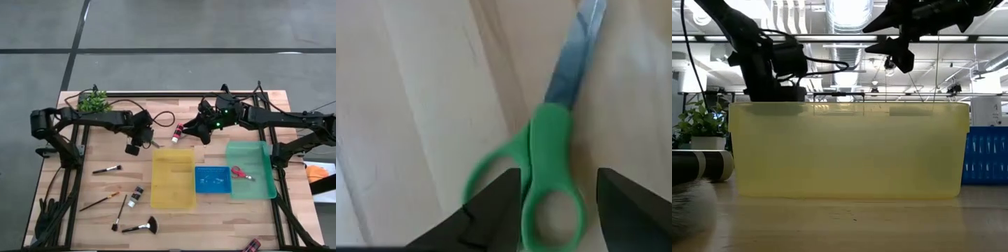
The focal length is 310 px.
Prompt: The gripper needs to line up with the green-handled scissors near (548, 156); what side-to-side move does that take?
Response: left 0.003 metres

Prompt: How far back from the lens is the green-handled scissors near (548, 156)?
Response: roughly 0.132 metres

